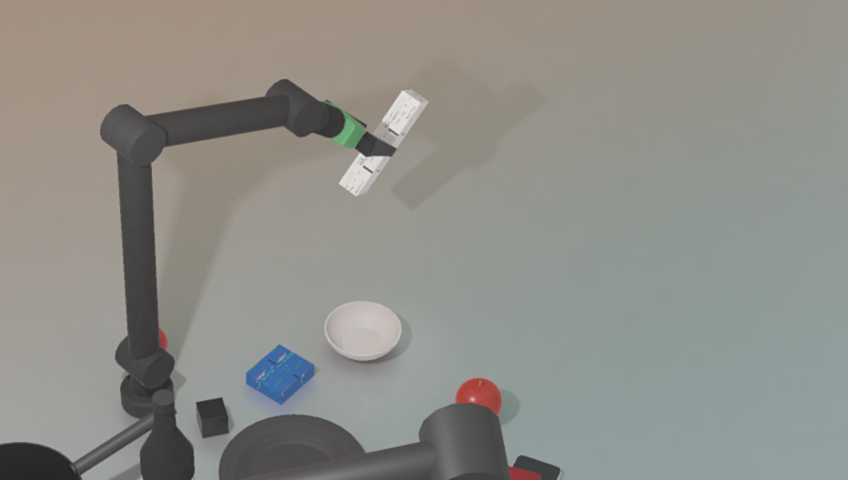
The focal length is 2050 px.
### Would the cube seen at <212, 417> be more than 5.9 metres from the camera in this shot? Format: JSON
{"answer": false}

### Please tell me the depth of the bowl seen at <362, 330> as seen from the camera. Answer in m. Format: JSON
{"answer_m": 3.33}

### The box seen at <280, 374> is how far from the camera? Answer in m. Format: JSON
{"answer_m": 3.22}

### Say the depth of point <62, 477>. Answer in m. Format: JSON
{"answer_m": 2.99}

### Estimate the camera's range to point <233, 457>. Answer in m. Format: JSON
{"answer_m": 3.11}

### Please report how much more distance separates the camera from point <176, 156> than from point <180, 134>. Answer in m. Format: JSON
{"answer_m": 0.76}

